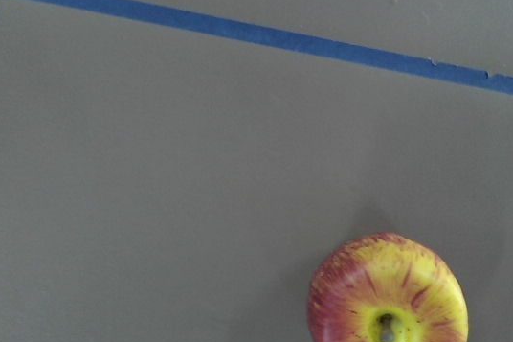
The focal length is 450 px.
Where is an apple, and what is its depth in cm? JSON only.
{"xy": [388, 315], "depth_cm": 18.8}
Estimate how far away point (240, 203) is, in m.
0.23
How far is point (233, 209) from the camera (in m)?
0.23
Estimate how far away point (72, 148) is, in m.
0.23
